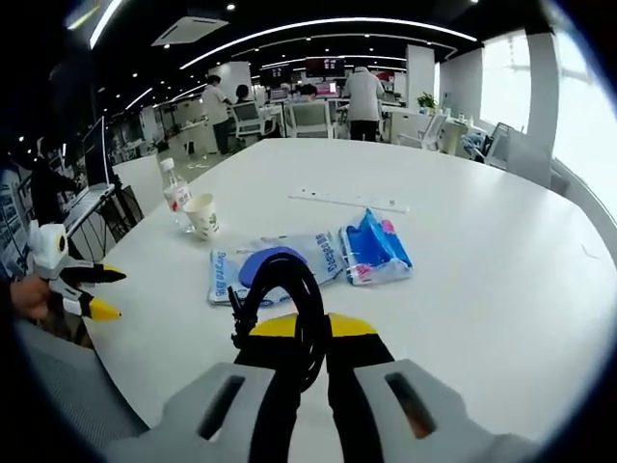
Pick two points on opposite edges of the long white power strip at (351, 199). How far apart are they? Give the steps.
True size ≈ 28.8 cm
Opposite edges: (293, 191), (408, 207)
Size in pixels = √((408 − 293)² + (207 − 191)²) = 116 px
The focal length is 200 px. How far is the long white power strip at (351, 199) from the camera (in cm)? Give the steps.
Depth = focal length × true size ÷ size in pixels = 200 × 28.8 ÷ 116 = 49.7 cm
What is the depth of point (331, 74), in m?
2.419
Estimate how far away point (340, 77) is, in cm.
247.0
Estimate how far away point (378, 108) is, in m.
2.128
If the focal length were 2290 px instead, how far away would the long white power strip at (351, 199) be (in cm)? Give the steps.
Depth = focal length × true size ÷ size in pixels = 2290 × 28.8 ÷ 116 = 568.6 cm
